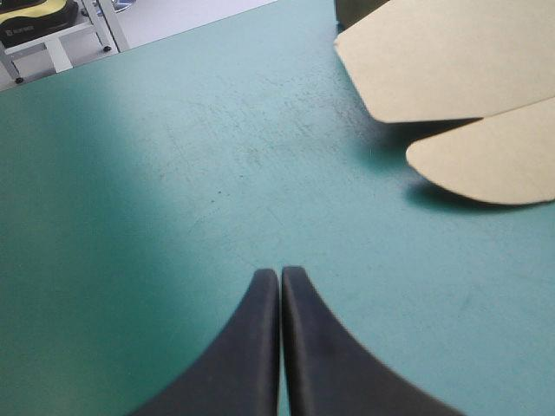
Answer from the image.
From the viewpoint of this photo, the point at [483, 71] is 44cm away.
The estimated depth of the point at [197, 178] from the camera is 45cm.
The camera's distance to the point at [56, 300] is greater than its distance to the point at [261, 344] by 28cm.
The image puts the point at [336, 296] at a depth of 33cm.
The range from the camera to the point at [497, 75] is 44cm.
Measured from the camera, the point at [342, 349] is 8cm away.
